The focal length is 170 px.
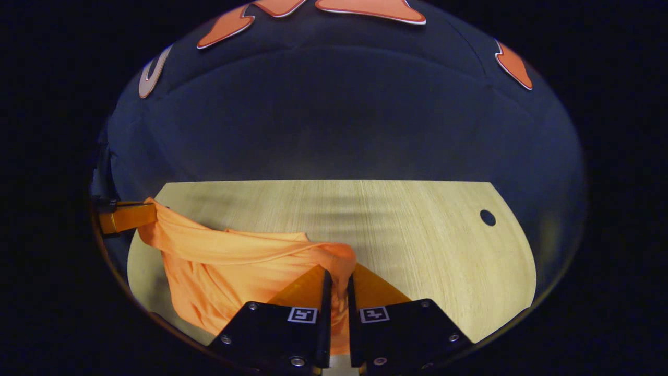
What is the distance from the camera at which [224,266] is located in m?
0.180

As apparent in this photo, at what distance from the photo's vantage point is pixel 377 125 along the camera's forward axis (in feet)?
0.811

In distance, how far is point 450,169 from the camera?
321 millimetres

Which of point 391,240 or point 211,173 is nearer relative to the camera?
point 391,240

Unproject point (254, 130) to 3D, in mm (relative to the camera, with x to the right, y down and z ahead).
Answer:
(-143, -127, 257)

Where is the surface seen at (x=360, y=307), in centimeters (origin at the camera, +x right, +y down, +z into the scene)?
(1.4, 7.1, 7.1)

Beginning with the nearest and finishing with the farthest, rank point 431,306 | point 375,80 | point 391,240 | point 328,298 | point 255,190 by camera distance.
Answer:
1. point 431,306
2. point 328,298
3. point 375,80
4. point 391,240
5. point 255,190

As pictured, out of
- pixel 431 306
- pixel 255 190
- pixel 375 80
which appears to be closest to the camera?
pixel 431 306

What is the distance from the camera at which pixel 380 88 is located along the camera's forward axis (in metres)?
0.191

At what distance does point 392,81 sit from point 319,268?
0.893 feet

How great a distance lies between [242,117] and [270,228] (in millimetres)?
225

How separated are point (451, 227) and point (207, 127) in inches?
20.53

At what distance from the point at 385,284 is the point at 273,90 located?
0.959 ft

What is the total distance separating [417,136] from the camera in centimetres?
25.7

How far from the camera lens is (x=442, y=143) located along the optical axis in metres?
0.261

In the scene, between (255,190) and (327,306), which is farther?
(255,190)

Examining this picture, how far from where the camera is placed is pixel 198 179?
14.38 inches

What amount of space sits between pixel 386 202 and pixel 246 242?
258mm

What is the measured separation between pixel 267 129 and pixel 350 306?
297 mm

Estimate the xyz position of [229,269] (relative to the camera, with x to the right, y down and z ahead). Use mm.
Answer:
(-147, 122, 178)

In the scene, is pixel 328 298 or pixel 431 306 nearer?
pixel 431 306

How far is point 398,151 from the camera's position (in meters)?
0.293

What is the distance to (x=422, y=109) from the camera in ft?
0.690
